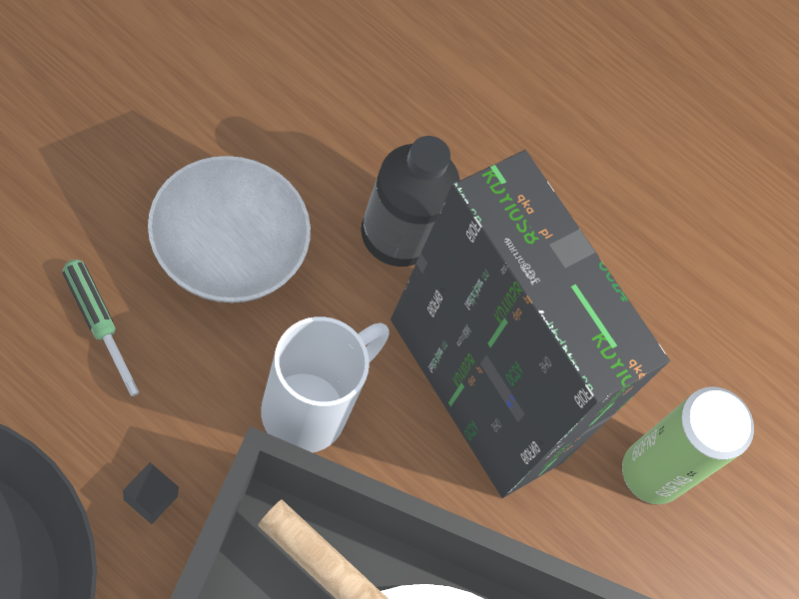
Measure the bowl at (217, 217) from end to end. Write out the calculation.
Real size ~ 12.3 cm
Edges: (173, 173), (283, 283)
Size in pixels = sqrt((283 - 173)**2 + (283 - 173)**2) = 156 px
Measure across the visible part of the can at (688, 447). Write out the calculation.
Real size ~ 5.1 cm
Edges: (663, 418), (710, 473)
Size in pixels = sqrt((710 - 663)**2 + (473 - 418)**2) = 72 px
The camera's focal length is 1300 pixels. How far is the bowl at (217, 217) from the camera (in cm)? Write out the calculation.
Depth = focal length * real size / size in pixels = 1300 * 12.3 / 156 = 102.5 cm
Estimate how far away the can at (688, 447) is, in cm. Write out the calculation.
Depth = focal length * real size / size in pixels = 1300 * 5.1 / 72 = 92.1 cm
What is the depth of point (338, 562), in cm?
90.3
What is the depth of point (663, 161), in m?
1.146
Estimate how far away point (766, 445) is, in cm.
105.5
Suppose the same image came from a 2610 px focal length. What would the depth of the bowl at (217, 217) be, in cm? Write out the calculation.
Depth = focal length * real size / size in pixels = 2610 * 12.3 / 156 = 205.8 cm
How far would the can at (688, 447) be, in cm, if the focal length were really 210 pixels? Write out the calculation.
Depth = focal length * real size / size in pixels = 210 * 5.1 / 72 = 14.9 cm
